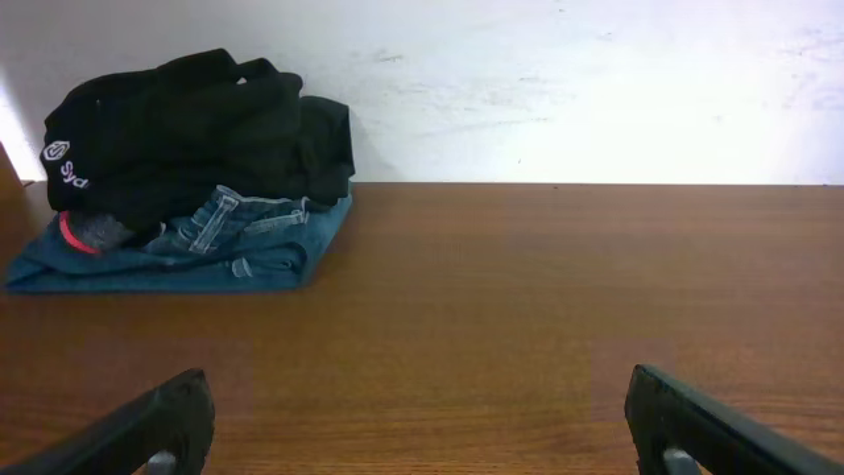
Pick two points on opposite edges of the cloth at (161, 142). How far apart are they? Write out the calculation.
True span ≈ 30.2 cm
Edge pixels: (41, 158), (347, 118)
Apparent span = √((347 − 41)² + (158 − 118)²) = 309 px
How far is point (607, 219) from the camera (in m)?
0.533
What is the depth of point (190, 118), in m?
0.370
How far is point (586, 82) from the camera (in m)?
0.558
